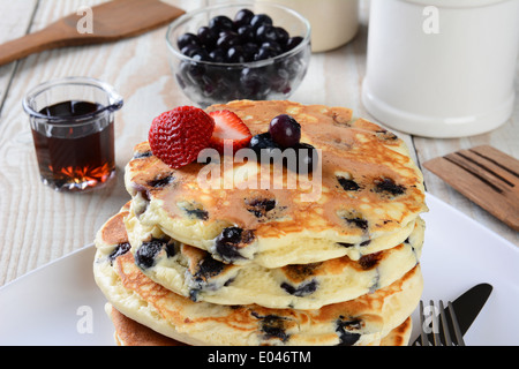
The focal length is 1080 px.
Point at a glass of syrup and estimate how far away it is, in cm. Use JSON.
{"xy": [74, 132], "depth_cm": 57.6}
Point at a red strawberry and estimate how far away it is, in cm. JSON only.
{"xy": [180, 135], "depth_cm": 44.4}
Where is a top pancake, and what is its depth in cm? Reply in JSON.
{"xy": [287, 213], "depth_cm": 42.2}
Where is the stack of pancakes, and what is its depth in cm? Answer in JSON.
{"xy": [269, 241], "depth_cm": 41.1}
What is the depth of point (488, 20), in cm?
58.1
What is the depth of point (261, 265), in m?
0.42
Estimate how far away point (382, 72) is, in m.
0.63
